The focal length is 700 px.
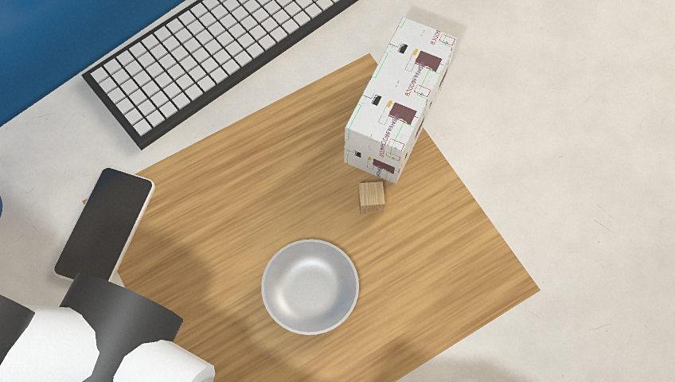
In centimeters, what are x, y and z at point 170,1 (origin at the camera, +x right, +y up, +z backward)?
(-24.0, 27.2, -101.1)

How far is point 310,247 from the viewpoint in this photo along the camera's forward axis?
0.794 metres

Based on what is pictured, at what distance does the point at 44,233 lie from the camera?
816 millimetres

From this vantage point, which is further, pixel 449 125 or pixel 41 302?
pixel 449 125

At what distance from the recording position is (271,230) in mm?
818

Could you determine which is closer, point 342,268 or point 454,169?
point 342,268

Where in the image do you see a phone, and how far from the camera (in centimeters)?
[105,225], 81.1 centimeters

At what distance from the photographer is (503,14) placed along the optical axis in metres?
0.933

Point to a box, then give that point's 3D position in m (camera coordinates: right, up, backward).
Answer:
[398,99], at (0.067, 0.101, -0.778)

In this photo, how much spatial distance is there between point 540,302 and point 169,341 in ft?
1.525

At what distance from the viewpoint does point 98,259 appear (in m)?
0.796

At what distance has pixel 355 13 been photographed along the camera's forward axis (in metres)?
0.933

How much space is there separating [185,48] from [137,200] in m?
0.208

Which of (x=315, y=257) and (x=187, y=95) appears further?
(x=187, y=95)

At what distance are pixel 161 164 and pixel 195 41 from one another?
16.7cm

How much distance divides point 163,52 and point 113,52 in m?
0.072

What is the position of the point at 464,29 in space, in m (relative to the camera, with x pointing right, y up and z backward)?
(0.167, 0.212, -0.924)

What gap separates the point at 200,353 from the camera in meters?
0.765

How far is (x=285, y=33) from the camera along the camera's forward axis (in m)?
0.900
